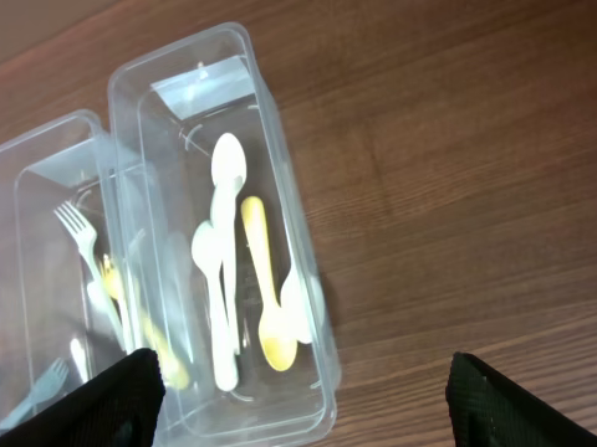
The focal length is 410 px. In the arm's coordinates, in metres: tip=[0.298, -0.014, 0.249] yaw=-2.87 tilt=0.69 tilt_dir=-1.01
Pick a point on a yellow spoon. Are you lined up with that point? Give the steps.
Yellow spoon: pixel (277, 342)
Going straight down, the gripper lands at: (374, 329)
Offset right in the image ~ -0.081 m
Offset up in the image ~ -0.011 m
Image right, in the arm's axes = (cos(yaw), sin(yaw)) = (cos(-2.87), sin(-2.87)) = (-0.963, -0.268)
Image up, in the arm's axes = (-sin(yaw), cos(yaw)) = (0.268, -0.963)
Move = offset right * image right + offset up * image up = -0.081 * (-0.963, -0.268) + (-0.011) * (0.268, -0.963) = (0.075, 0.032) m
Target = tip + move = (0.298, -0.014) + (0.075, 0.032) = (0.373, 0.018) m
Distance to move = sqrt(0.075**2 + 0.032**2) = 0.082 m
Lined up (within 0.02 m)? 0.082 >= 0.02, so no
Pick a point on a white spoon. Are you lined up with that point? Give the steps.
White spoon: pixel (205, 253)
Going straight down, the gripper lands at: (374, 329)
Offset right in the image ~ -0.157 m
Offset up in the image ~ 0.069 m
Image right, in the arm's axes = (cos(yaw), sin(yaw)) = (cos(-2.87), sin(-2.87)) = (-0.963, -0.268)
Image up, in the arm's axes = (-sin(yaw), cos(yaw)) = (0.268, -0.963)
Move = offset right * image right + offset up * image up = -0.157 * (-0.963, -0.268) + 0.069 * (0.268, -0.963) = (0.170, -0.024) m
Target = tip + move = (0.298, -0.014) + (0.170, -0.024) = (0.468, -0.038) m
Distance to move = sqrt(0.170**2 + (-0.024)**2) = 0.172 m
Lined up (within 0.02 m)? 0.172 >= 0.02, so no
